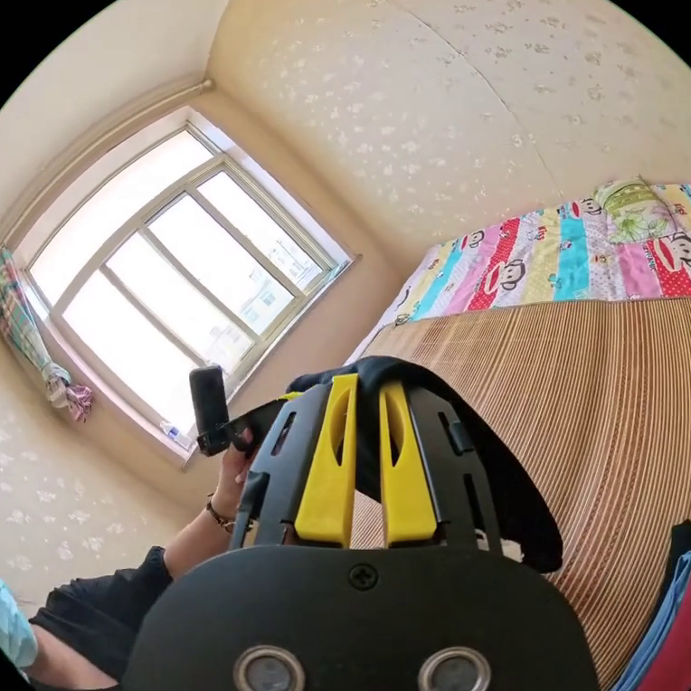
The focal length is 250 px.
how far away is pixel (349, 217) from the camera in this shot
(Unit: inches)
77.0 inches
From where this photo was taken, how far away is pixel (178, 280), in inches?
61.5 inches
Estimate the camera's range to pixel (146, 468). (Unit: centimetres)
120.5 centimetres
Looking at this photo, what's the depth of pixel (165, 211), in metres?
1.532 metres
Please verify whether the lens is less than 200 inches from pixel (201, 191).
Yes
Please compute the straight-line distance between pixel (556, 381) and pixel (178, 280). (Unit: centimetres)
205.7 centimetres
